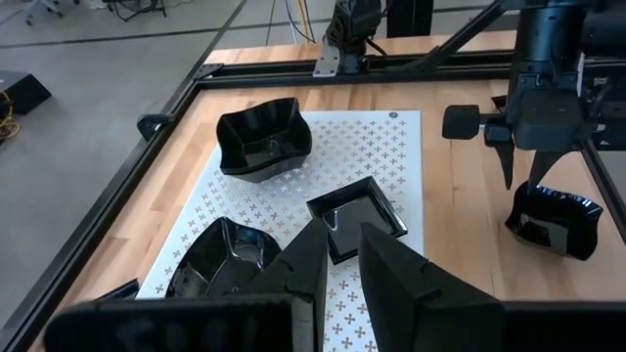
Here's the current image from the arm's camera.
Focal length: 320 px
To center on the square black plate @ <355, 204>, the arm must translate right.
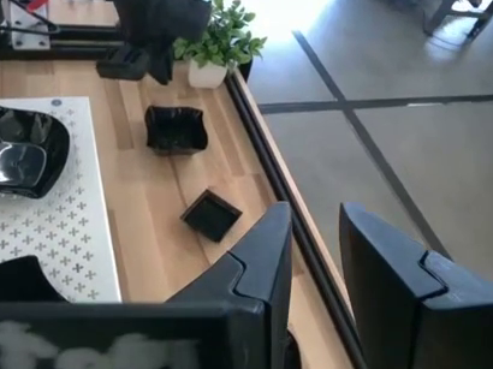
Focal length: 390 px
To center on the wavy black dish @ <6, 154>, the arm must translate left.
